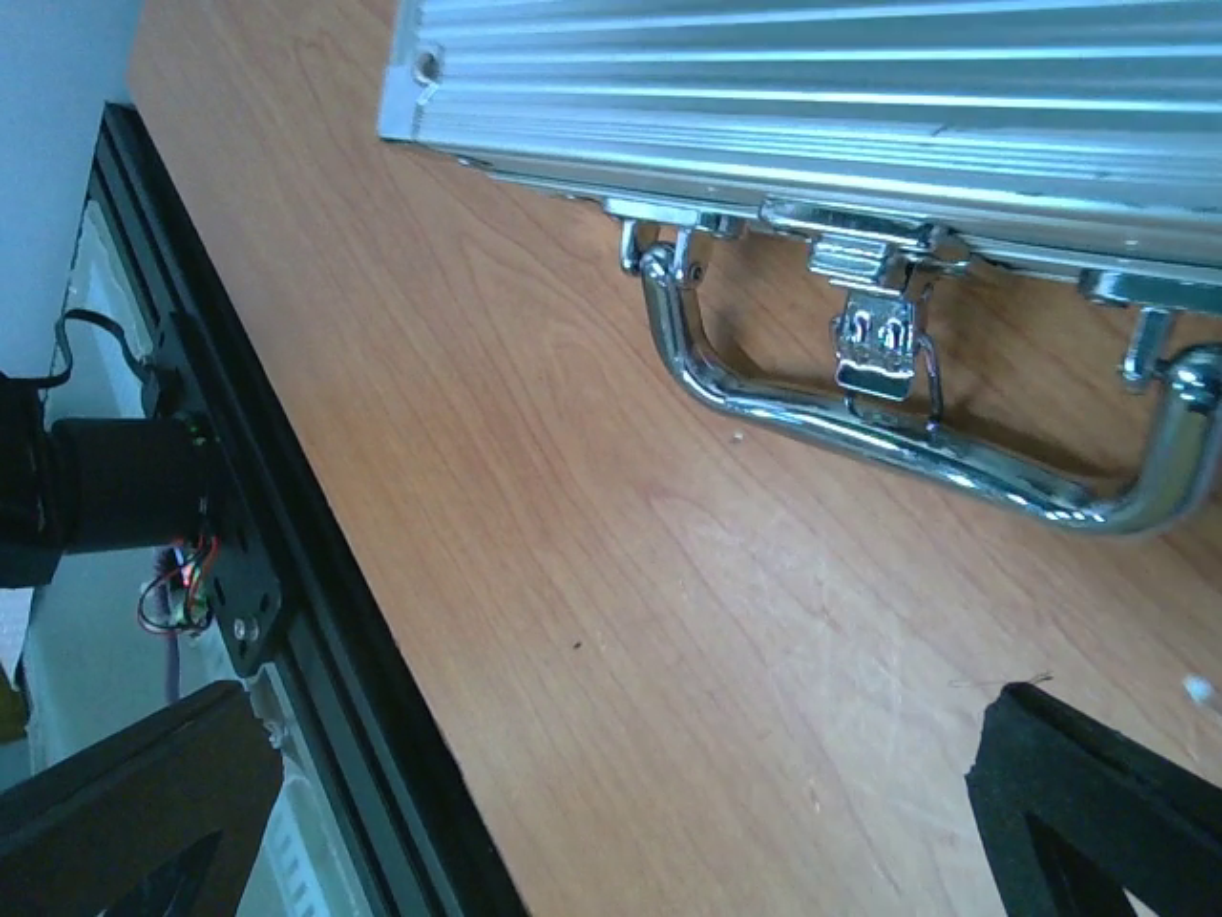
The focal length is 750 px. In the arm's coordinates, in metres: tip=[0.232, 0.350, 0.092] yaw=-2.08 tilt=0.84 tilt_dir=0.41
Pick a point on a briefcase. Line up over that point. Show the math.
Briefcase: pixel (951, 138)
Where the gripper would land: (874, 628)
Error right in the image: about 0.035 m
Error up in the image: about 0.071 m
Image right, in the arm's axes = (cos(yaw), sin(yaw)) = (cos(-2.08), sin(-2.08)) = (-0.487, -0.873)
Image up, in the arm's axes = (-sin(yaw), cos(yaw)) = (0.873, -0.487)
Move = error right * image right + error up * image up = 0.035 * (-0.487, -0.873) + 0.071 * (0.873, -0.487) = (0.045, -0.065) m
Target = tip + move = (0.232, 0.350) + (0.045, -0.065) = (0.277, 0.285) m
Distance to move = sqrt(0.045^2 + (-0.065)^2) = 0.079 m
Lined up to begin with (within 0.02 m)? 0.079 >= 0.02, so no
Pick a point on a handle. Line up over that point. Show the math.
Handle: pixel (1173, 482)
Where the gripper would land: (874, 628)
Error right in the image: about 0.052 m
Error up in the image: about 0.030 m
Image right, in the arm's axes = (cos(yaw), sin(yaw)) = (cos(-2.08), sin(-2.08)) = (-0.487, -0.873)
Image up, in the arm's axes = (-sin(yaw), cos(yaw)) = (0.873, -0.487)
Move = error right * image right + error up * image up = 0.052 * (-0.487, -0.873) + 0.030 * (0.873, -0.487) = (0.001, -0.060) m
Target = tip + move = (0.232, 0.350) + (0.001, -0.060) = (0.233, 0.290) m
Distance to move = sqrt(0.001^2 + (-0.060)^2) = 0.060 m
Lined up to begin with (within 0.02 m)? 0.060 >= 0.02, so no
